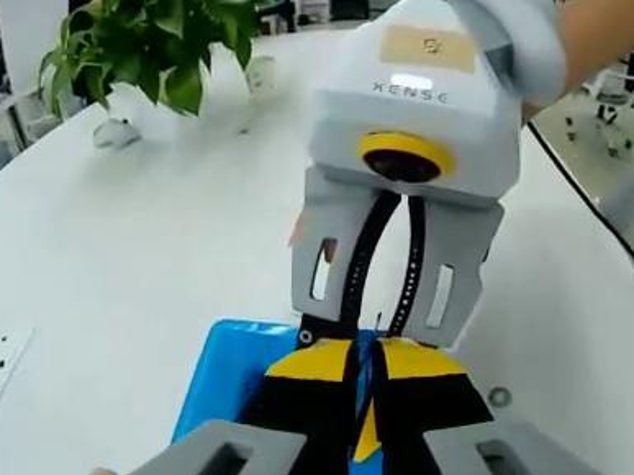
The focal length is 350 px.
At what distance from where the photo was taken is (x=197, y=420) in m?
0.16

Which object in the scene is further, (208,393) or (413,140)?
(208,393)

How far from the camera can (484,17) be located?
0.08 m

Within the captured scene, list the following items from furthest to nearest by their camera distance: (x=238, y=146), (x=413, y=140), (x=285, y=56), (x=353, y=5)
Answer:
(x=353, y=5), (x=285, y=56), (x=238, y=146), (x=413, y=140)

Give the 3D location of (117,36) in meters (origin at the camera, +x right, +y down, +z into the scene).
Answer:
(-0.293, -0.261, 0.366)

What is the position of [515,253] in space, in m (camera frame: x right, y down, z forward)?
(0.180, 0.019, 0.281)

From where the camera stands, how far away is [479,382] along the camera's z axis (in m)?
0.20

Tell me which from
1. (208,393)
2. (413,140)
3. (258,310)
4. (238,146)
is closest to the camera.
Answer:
(413,140)

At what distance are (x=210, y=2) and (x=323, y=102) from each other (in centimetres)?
45.3

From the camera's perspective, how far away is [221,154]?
1.617 ft

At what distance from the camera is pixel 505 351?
0.692 feet

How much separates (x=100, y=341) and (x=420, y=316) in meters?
0.27

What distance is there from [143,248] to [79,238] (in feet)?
0.38

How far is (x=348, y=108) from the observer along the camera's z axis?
0.09m

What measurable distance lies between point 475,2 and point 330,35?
4.950ft

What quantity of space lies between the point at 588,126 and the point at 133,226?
9.604 ft

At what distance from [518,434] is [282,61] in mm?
1089

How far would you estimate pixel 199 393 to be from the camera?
0.17 meters

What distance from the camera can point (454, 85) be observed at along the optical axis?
0.07 metres

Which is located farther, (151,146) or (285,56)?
(285,56)

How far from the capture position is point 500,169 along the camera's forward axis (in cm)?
9.3

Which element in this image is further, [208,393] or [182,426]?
[208,393]

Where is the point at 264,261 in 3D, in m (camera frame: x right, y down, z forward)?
(-0.048, 0.022, 0.314)
